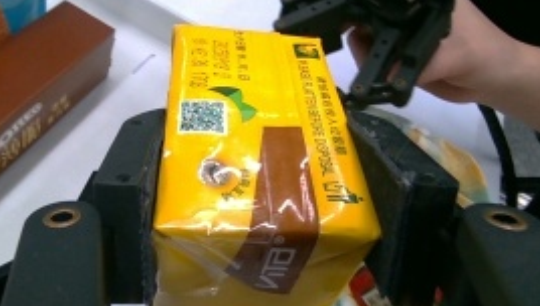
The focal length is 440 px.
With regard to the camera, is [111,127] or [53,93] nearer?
[53,93]

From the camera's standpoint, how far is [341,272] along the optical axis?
0.307 feet

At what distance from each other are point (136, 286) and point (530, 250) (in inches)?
2.50

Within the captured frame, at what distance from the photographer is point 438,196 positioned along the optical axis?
79 millimetres

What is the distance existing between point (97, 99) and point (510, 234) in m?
0.327

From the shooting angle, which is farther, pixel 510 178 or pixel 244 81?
pixel 510 178

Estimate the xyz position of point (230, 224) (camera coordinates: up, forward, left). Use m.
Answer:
(-0.013, 0.080, 0.007)

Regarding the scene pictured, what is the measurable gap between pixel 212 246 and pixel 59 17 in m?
0.291

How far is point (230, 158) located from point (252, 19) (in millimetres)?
425

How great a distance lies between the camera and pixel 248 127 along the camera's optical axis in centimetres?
9.6

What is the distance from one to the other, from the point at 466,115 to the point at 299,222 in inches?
18.67

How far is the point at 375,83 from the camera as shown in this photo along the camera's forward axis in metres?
0.255

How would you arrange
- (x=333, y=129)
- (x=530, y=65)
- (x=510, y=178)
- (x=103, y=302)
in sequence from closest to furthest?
(x=103, y=302) → (x=333, y=129) → (x=530, y=65) → (x=510, y=178)

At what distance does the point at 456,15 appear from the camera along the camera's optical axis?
0.290 metres

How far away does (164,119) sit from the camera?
0.098 meters

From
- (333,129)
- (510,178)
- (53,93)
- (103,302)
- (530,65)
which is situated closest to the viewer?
(103,302)

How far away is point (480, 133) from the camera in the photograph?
1.631 ft

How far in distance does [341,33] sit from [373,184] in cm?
23.8

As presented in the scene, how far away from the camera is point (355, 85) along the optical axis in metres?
0.256

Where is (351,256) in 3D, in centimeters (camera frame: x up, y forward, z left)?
(-2.0, 9.0, -1.6)

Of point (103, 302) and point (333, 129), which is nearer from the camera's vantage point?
point (103, 302)

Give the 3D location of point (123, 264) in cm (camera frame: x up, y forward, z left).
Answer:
(-2.0, 7.6, 2.6)

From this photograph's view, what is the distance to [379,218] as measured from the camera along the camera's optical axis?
0.087 meters
